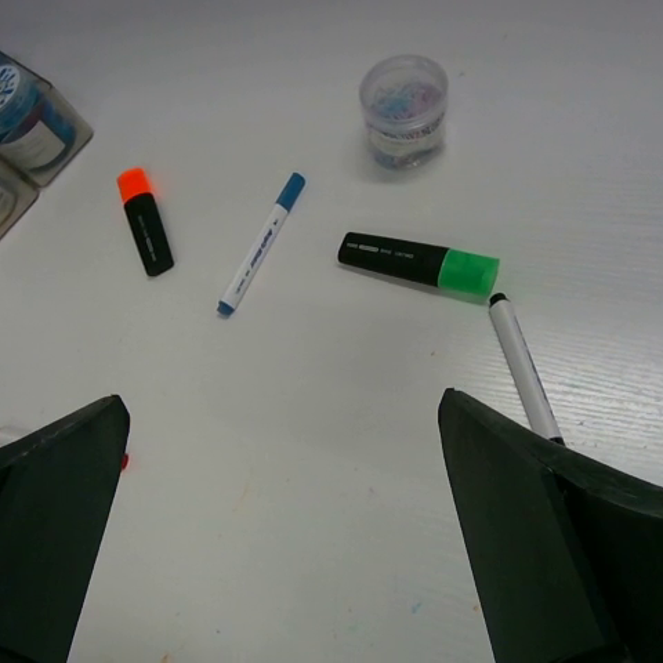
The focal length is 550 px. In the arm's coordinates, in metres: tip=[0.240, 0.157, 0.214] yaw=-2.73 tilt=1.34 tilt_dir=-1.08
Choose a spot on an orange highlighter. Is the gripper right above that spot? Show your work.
Orange highlighter: pixel (140, 206)
Where the gripper would land: (399, 508)
Error right in the image ≈ -0.186 m
Error up in the image ≈ 0.243 m
Image right, in the arm's axes = (cos(yaw), sin(yaw)) = (cos(-2.73), sin(-2.73)) = (-0.916, -0.400)
Image up, in the arm's axes = (-sin(yaw), cos(yaw)) = (0.400, -0.916)
Move = error right × image right + error up × image up = -0.186 × (-0.916, -0.400) + 0.243 × (0.400, -0.916) = (0.268, -0.148) m
Target = tip + move = (0.240, 0.157) + (0.268, -0.148) = (0.508, 0.009) m
Distance to move = √(0.268² + (-0.148)²) = 0.306 m
Lined up (within 0.02 m)? 0.306 ≥ 0.02, so no
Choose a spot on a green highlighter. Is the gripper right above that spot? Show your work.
Green highlighter: pixel (444, 268)
Where the gripper would land: (399, 508)
Error right in the image ≈ 0.043 m
Error up in the image ≈ 0.139 m
Image right, in the arm's axes = (cos(yaw), sin(yaw)) = (cos(-2.73), sin(-2.73)) = (-0.916, -0.400)
Image up, in the arm's axes = (-sin(yaw), cos(yaw)) = (0.400, -0.916)
Move = error right × image right + error up × image up = 0.043 × (-0.916, -0.400) + 0.139 × (0.400, -0.916) = (0.016, -0.145) m
Target = tip + move = (0.240, 0.157) + (0.016, -0.145) = (0.256, 0.012) m
Distance to move = √(0.016² + (-0.145)²) = 0.146 m
Lined up (within 0.02 m)? 0.146 ≥ 0.02, so no
